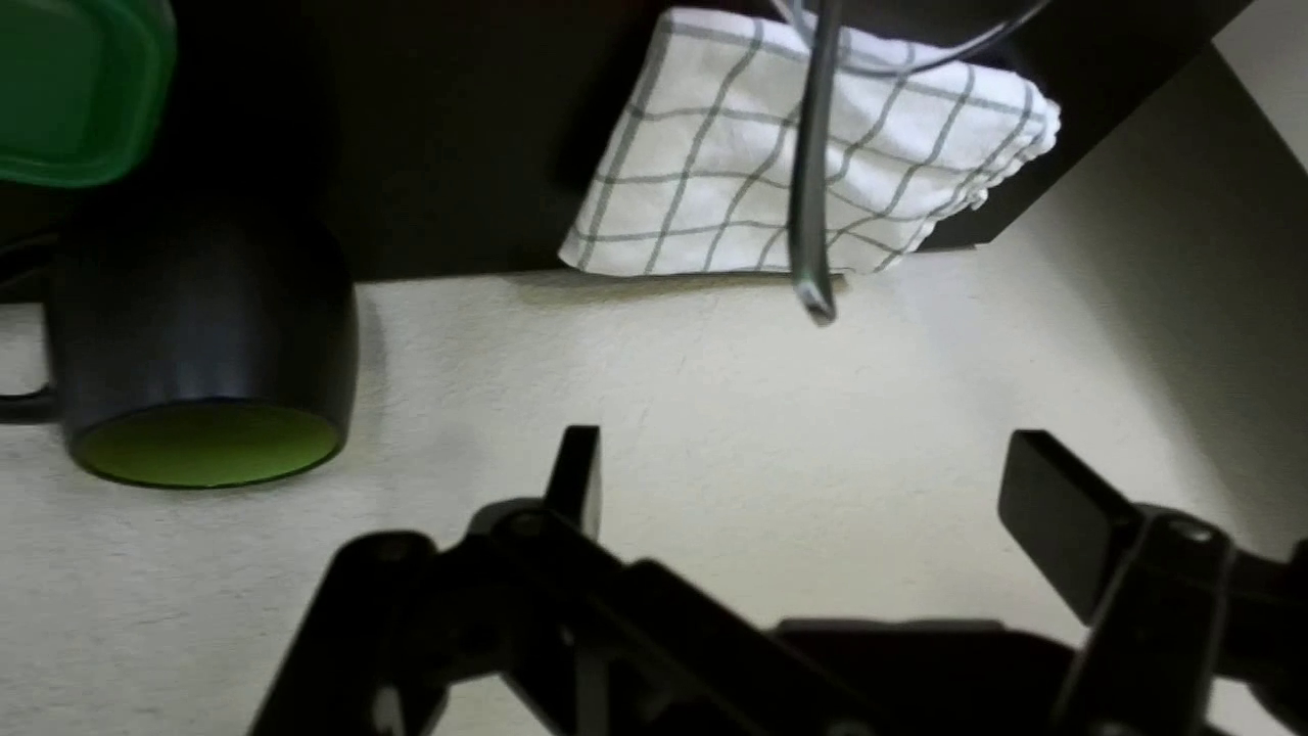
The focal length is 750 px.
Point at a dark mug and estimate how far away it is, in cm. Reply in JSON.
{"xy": [201, 320], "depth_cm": 25.2}
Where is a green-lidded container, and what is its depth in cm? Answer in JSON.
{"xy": [88, 49], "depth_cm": 20.2}
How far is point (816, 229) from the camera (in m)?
0.16
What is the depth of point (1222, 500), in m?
0.51
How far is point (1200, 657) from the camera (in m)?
0.08
